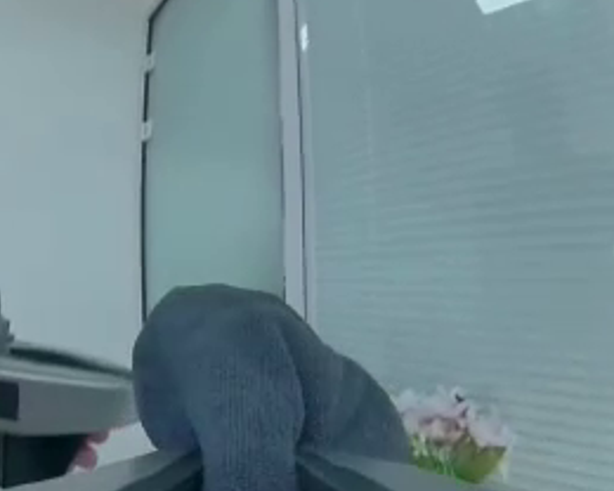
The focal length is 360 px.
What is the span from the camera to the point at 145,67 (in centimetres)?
145.3

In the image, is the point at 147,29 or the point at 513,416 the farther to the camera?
the point at 147,29

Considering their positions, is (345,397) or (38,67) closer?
(345,397)

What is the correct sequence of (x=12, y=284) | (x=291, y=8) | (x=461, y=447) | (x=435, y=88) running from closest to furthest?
1. (x=461, y=447)
2. (x=435, y=88)
3. (x=291, y=8)
4. (x=12, y=284)

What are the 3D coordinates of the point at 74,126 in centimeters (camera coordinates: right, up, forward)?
(-93.3, 50.7, 124.0)

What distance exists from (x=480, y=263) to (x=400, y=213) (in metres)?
0.160

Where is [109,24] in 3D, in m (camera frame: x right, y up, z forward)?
(-0.863, 1.034, 1.343)

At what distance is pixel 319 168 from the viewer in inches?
29.41

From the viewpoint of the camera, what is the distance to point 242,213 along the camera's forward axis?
913mm

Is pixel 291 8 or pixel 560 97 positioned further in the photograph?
pixel 291 8

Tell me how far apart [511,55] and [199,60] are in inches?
38.34

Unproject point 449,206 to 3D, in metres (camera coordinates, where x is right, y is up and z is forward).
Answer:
(0.226, 0.062, 0.558)

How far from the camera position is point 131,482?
0.223ft

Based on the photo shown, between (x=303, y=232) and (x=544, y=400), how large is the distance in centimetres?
52.0

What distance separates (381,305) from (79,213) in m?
1.227

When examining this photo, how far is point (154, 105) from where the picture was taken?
1376 mm

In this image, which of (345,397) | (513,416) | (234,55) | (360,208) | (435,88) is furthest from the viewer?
(234,55)

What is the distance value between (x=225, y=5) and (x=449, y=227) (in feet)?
3.182

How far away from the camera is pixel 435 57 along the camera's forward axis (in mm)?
568

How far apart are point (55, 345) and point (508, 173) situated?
1502mm

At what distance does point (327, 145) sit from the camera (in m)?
0.732

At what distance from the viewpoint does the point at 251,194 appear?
34.86 inches

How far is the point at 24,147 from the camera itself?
1.099 metres
